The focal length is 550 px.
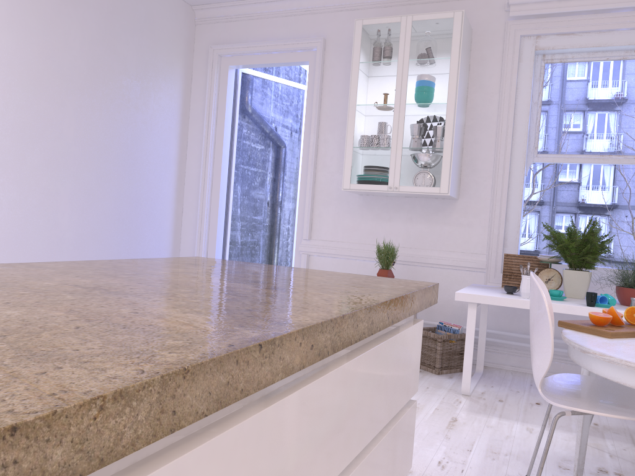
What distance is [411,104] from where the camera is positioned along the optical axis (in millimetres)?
4011

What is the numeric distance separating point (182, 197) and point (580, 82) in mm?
3546

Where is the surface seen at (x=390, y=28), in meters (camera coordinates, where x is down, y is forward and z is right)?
(-1.56, 4.08, 0.54)

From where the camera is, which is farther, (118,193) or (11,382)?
(118,193)

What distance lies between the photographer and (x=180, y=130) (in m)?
5.17

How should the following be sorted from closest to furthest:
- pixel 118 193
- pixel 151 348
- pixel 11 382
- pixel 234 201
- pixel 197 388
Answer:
pixel 11 382 → pixel 197 388 → pixel 151 348 → pixel 118 193 → pixel 234 201

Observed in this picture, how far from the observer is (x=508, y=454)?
244 cm

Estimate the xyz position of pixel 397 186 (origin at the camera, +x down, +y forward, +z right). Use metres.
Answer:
(-0.38, 4.04, 0.59)

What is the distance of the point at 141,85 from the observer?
15.3 ft

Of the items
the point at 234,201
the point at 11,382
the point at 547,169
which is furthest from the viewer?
the point at 547,169

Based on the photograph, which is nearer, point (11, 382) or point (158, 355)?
point (11, 382)

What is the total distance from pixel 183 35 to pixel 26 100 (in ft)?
6.11

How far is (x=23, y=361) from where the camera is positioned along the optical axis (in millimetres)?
376

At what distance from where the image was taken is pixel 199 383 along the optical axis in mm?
408

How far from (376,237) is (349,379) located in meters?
3.83

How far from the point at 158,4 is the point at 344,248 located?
2663 mm

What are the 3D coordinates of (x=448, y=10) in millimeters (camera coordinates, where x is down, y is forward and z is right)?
(-1783, 4303, 1026)

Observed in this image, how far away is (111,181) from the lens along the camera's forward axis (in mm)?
4440

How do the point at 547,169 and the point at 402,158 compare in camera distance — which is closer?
the point at 402,158

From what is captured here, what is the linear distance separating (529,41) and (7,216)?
3888mm

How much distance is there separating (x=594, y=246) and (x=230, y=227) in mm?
3258

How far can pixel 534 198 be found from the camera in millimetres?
7154

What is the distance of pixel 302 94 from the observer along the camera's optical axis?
589cm
